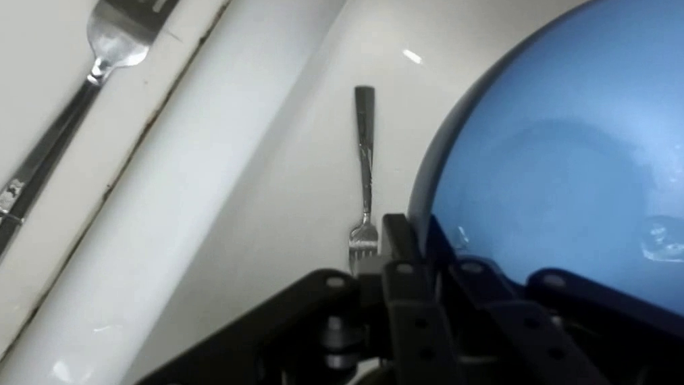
Input: What distance separates the point at [33, 54] from the camera?
[A] 20.6 cm
[B] 7.0 cm
[C] 12.0 cm
Output: [A] 20.6 cm
Input: How far are the point at [33, 54] and the point at [455, 244] from each other?
[A] 29.4 cm
[B] 19.1 cm
Output: [B] 19.1 cm
Input: Next: the point at [292, 259] or the point at [582, 133], which is closer to the camera?
[A] the point at [292, 259]
[B] the point at [582, 133]
Output: [B] the point at [582, 133]
Input: Looking at this photo, is the point at [455, 244] or the point at [529, 352] farther from where the picture was taken?
[A] the point at [529, 352]
[B] the point at [455, 244]
Output: [B] the point at [455, 244]
Input: Between the point at [315, 156] and the point at [473, 130], which is nearer the lens?
[A] the point at [315, 156]
[B] the point at [473, 130]
Output: [B] the point at [473, 130]
